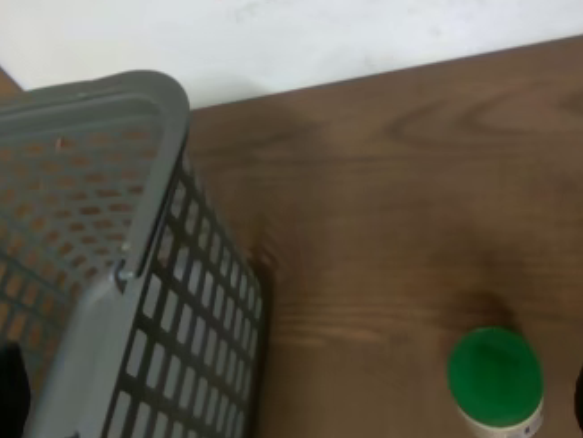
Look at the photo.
Q1. Is the ribbed green cap small enough across to fit a 12 cm opening? True or false?
A1. True

Q2. Could you estimate how far the ribbed green cap is from the camera? No need to be exact.
A2. Around 41 cm.

